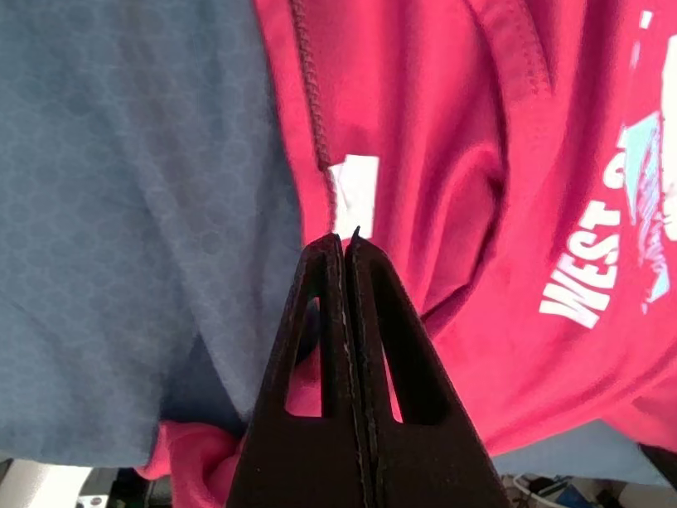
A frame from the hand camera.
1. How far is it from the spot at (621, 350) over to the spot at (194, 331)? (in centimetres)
20.9
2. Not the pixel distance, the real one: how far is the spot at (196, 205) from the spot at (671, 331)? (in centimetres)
25.4
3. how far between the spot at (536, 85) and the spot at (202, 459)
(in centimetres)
16.9
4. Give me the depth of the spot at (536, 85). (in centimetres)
17.2
